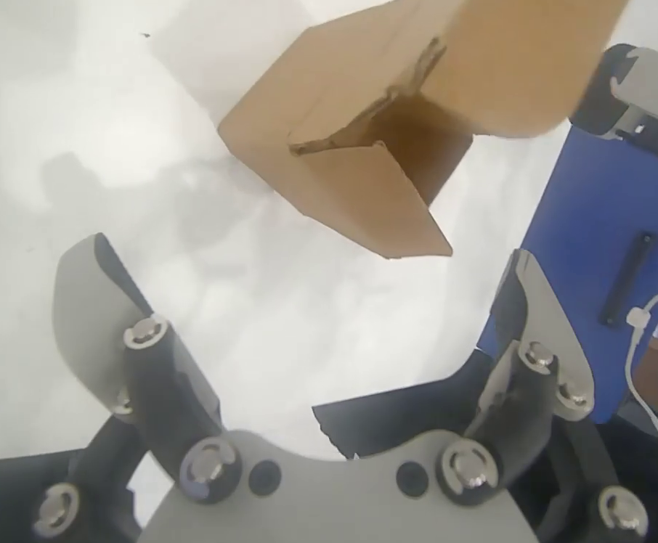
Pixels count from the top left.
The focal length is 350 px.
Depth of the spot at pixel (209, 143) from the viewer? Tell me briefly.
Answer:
Estimated at 0.180 m.
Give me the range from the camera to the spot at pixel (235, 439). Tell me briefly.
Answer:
About 0.066 m from the camera.
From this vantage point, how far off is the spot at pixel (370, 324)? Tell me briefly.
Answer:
Somewhere near 0.322 m.
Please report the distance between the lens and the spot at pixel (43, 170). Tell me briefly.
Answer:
0.147 m.
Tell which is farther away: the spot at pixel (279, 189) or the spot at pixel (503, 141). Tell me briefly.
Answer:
Looks like the spot at pixel (503, 141).
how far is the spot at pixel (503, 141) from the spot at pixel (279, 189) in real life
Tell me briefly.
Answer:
Roughly 0.254 m in a straight line.
